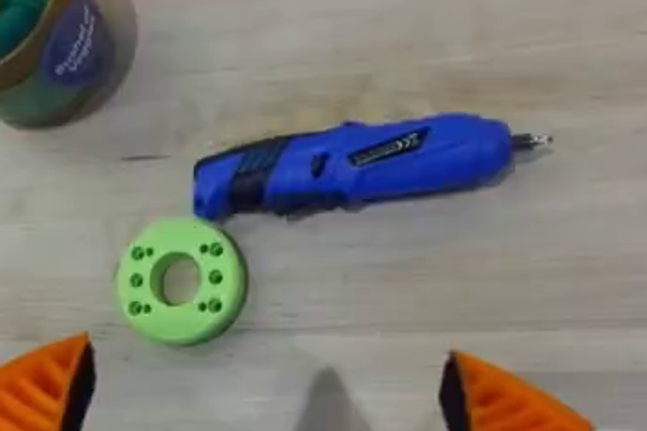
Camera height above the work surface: 44.0 cm.
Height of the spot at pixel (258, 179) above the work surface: 3.6 cm.
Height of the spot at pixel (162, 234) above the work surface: 2.1 cm.
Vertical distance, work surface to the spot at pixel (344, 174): 3.9 cm.
